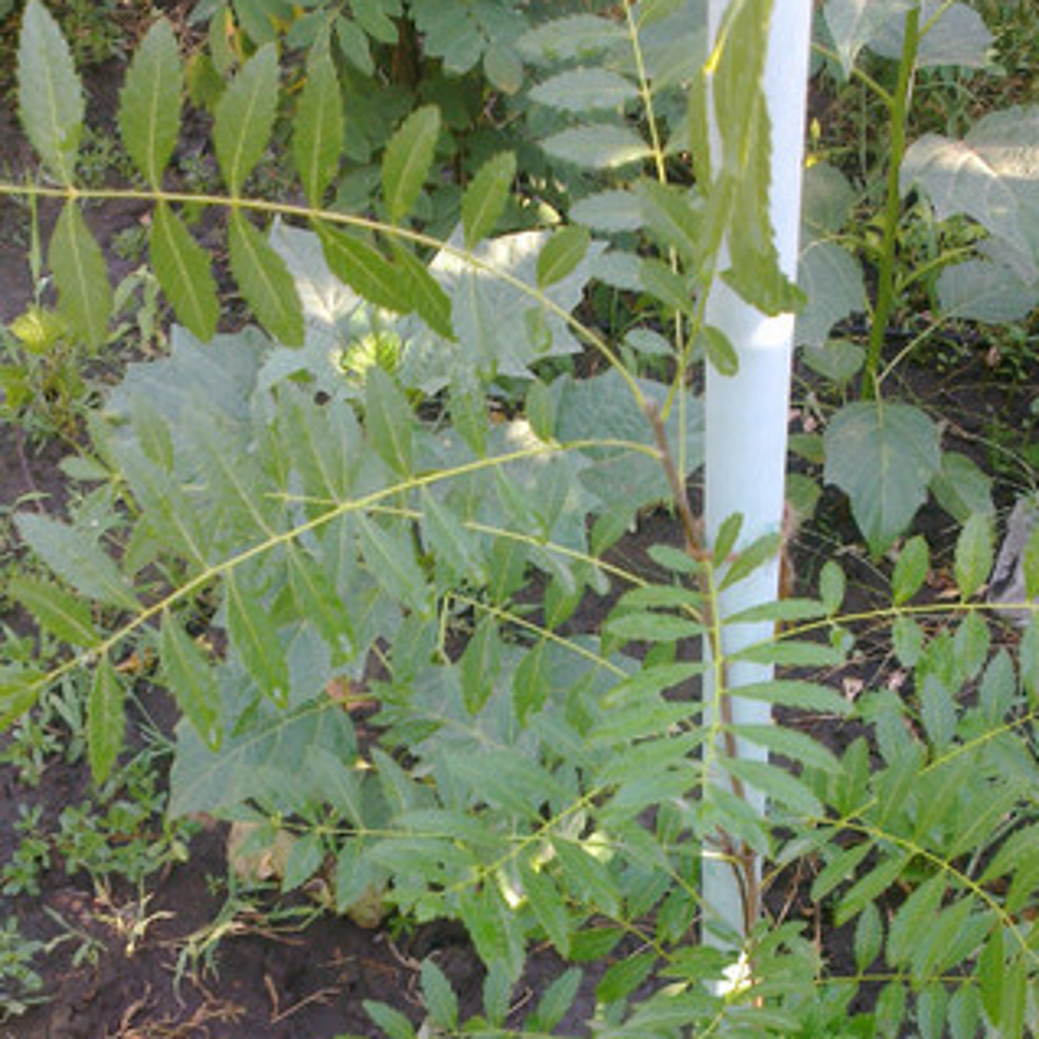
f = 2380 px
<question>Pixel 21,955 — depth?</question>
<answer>approximately 1.90 meters</answer>
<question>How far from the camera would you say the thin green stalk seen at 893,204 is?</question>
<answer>approximately 1.98 meters</answer>
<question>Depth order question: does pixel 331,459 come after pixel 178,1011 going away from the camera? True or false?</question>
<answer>false</answer>
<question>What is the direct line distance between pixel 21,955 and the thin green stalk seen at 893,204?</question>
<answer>approximately 0.95 meters</answer>
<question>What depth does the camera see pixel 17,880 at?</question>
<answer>approximately 1.95 meters</answer>
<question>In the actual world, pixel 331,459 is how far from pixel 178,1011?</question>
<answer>approximately 0.80 meters</answer>
